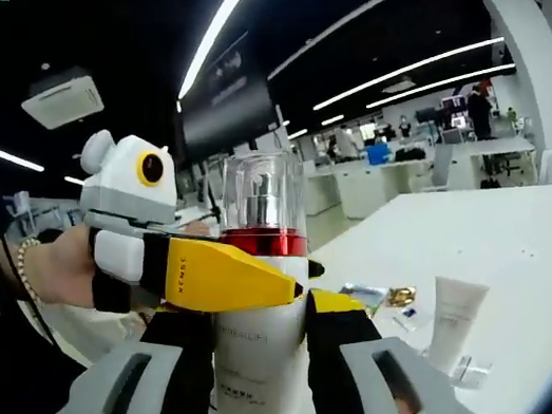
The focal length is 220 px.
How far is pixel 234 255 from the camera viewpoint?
0.074m

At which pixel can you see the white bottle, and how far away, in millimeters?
(257, 345), 78 millimeters

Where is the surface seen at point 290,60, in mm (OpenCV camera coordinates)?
(267, -2275, 2961)

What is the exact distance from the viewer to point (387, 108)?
4.786 m

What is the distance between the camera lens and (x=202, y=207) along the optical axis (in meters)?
1.583

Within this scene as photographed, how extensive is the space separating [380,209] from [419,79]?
201.53 inches

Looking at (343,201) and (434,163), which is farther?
(343,201)

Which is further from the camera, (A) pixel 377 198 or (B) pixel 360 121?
(B) pixel 360 121

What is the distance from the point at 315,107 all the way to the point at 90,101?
4.795m

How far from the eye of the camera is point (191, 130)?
3.070 ft

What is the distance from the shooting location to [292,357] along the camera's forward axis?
82 millimetres

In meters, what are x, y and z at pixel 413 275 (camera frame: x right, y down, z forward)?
(0.332, 0.168, 0.450)

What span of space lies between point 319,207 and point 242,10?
11.020ft

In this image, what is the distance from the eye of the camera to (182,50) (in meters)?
1.982

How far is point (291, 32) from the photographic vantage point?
2.267 m

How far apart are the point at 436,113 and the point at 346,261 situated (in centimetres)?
514.5

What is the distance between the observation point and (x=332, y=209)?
3984 mm

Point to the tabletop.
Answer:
[518,245]

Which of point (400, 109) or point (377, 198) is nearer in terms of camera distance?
point (377, 198)
